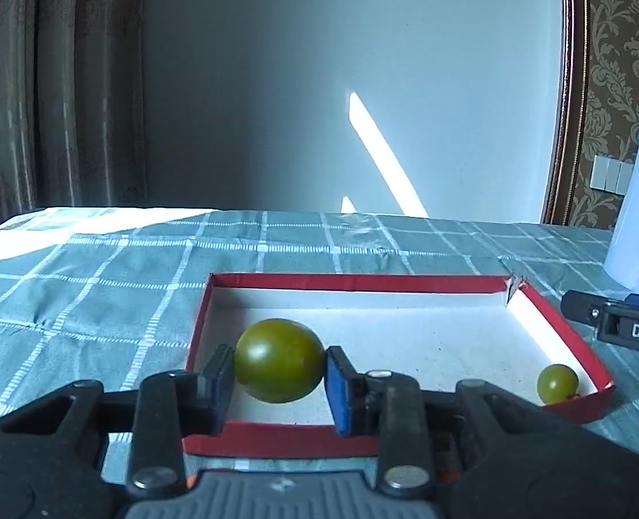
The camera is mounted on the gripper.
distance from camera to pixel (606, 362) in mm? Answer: Around 348 mm
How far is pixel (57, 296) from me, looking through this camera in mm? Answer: Around 380 mm
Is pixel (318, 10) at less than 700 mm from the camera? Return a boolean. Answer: False
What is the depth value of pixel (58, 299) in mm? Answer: Around 374 mm
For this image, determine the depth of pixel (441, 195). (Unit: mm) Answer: Around 1190 mm
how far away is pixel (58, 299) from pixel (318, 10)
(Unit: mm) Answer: Around 1045 mm
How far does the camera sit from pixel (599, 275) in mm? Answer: Around 554 mm
